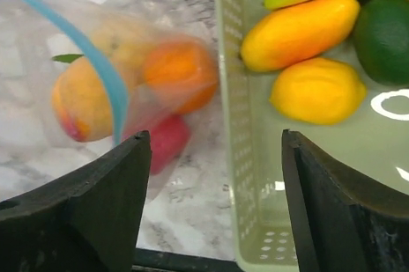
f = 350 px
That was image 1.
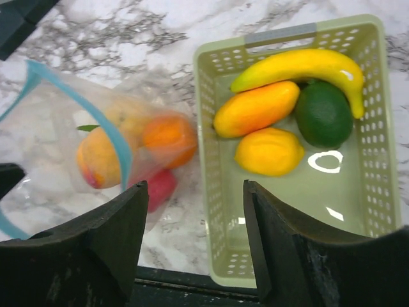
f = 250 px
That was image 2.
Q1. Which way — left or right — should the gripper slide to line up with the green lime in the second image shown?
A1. Right

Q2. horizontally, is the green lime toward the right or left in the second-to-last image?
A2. Right

